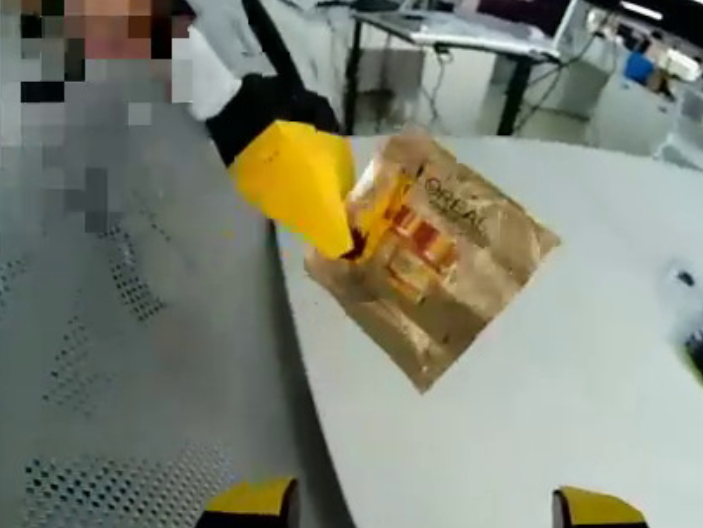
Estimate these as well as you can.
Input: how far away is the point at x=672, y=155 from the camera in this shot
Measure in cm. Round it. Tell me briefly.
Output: 129 cm from the camera.
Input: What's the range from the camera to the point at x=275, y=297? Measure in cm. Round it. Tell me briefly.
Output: About 24 cm from the camera.
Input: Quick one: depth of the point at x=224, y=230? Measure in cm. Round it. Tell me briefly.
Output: Close to 28 cm.
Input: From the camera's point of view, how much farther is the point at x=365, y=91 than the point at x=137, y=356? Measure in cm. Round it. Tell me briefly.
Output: About 176 cm further away.
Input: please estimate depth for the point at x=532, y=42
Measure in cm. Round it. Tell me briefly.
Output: Somewhere near 44 cm.
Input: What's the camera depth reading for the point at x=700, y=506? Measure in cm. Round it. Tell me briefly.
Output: Roughly 11 cm.
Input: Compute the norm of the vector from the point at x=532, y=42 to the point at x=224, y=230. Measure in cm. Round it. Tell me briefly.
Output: Approximately 51 cm.
